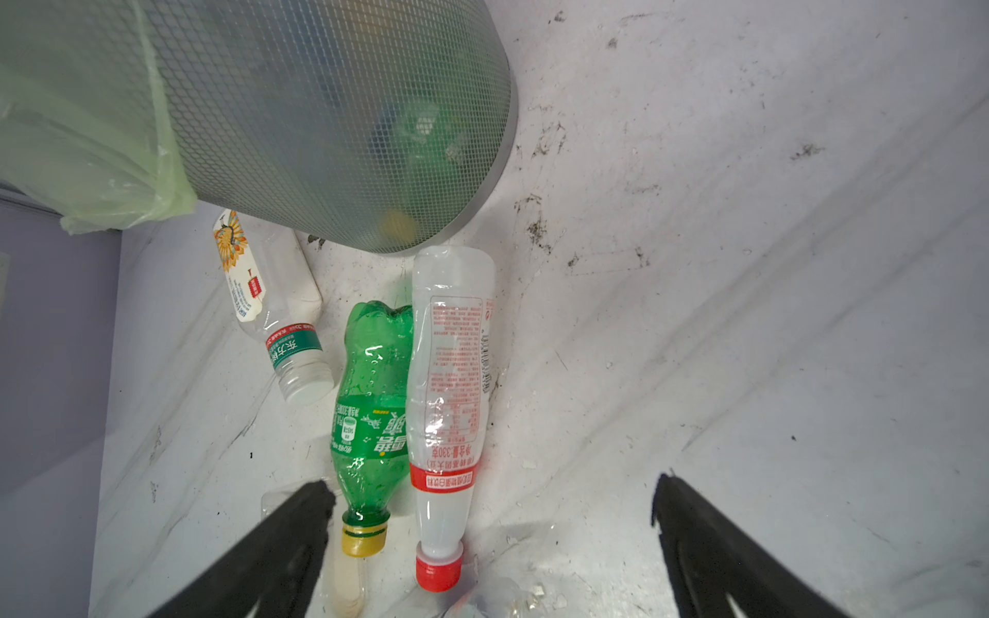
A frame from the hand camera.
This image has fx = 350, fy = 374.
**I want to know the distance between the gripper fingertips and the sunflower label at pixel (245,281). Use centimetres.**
Approx. 32.0 centimetres

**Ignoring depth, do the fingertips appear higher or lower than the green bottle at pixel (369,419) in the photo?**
Lower

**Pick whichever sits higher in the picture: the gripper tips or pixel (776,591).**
The gripper tips

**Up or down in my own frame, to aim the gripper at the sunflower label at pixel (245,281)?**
Down

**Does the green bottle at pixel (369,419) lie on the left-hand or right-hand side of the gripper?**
Left

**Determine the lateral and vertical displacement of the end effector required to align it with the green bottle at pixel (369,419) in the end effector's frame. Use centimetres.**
8.3 centimetres left, then 8.3 centimetres down

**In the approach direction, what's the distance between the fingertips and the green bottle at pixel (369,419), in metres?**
Approx. 0.113 metres

